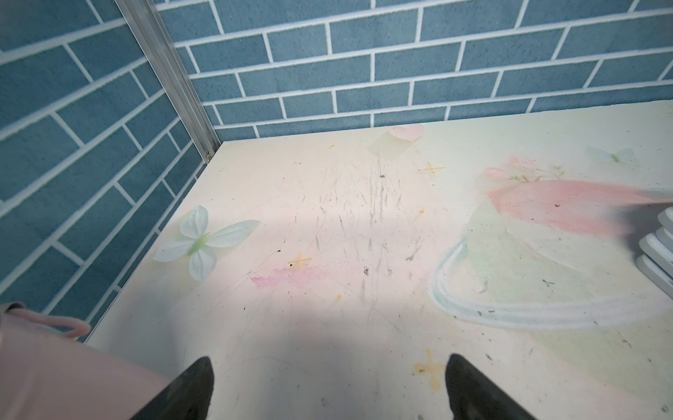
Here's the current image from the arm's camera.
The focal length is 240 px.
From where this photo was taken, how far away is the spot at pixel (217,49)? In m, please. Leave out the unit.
0.35
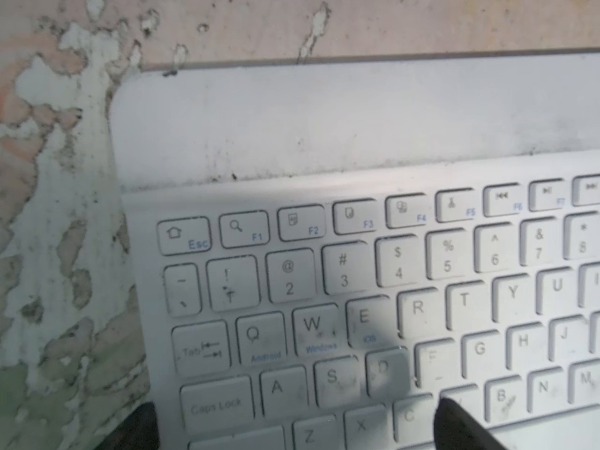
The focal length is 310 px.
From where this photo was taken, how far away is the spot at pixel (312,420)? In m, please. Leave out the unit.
0.10
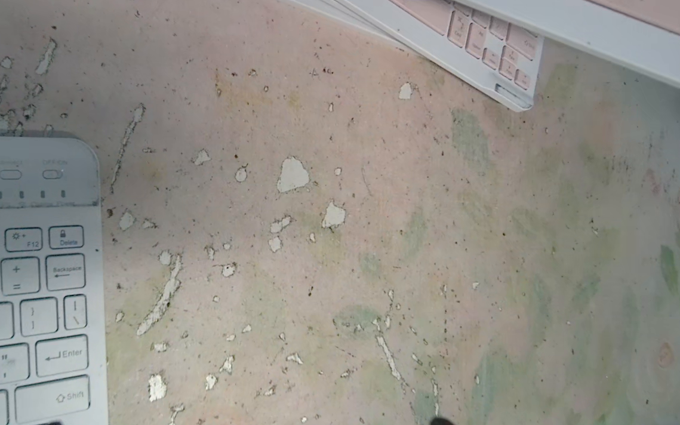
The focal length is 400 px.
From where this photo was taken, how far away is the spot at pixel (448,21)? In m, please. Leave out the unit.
0.26
